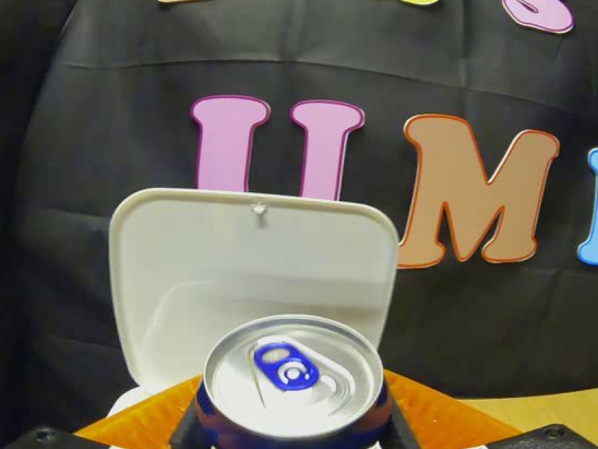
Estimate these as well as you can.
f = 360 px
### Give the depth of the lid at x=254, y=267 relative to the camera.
20.1 centimeters.

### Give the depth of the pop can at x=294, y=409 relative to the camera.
10.2 centimeters.

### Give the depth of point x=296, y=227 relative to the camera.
19.6 centimeters.

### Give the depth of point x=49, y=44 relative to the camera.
50.4 centimeters.

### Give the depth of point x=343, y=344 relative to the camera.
12.5 centimeters.

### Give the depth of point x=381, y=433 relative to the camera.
10.5 centimeters.

